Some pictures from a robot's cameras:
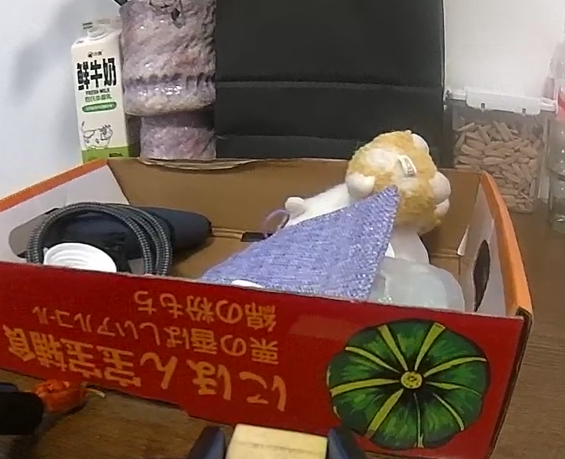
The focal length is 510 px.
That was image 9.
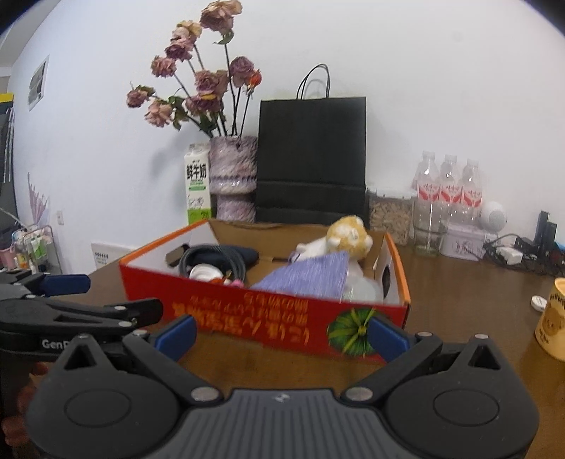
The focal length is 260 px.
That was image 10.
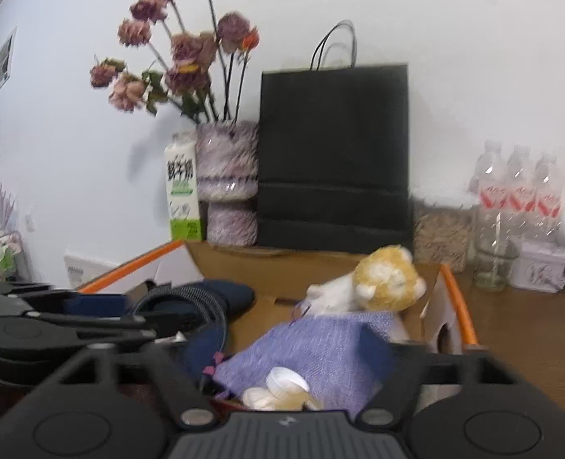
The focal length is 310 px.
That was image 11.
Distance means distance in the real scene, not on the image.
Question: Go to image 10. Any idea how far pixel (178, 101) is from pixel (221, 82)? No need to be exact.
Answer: roughly 7 inches

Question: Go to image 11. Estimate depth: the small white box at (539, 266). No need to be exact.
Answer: roughly 14 inches

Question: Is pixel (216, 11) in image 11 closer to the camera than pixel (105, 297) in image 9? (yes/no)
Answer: no

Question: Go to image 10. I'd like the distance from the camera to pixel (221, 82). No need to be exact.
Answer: roughly 19 inches

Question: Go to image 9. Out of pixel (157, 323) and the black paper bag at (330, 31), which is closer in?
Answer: pixel (157, 323)

